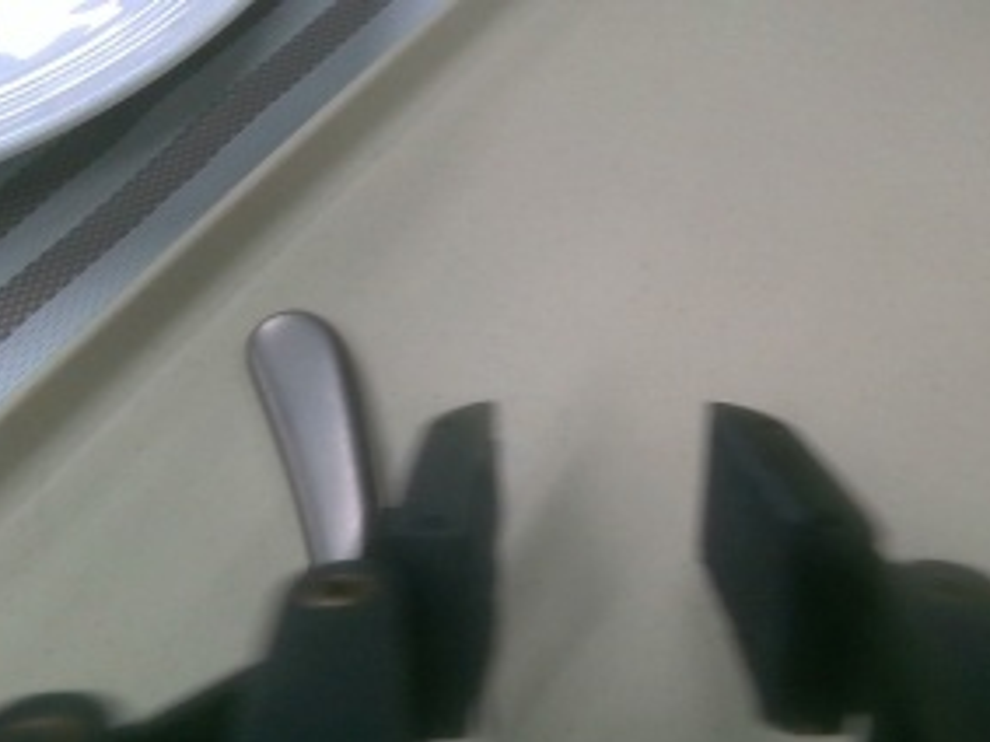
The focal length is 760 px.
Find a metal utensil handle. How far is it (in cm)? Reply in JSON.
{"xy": [309, 421], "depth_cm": 14.2}
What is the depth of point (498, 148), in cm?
16.8
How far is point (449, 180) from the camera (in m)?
0.16
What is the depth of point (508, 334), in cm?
15.0
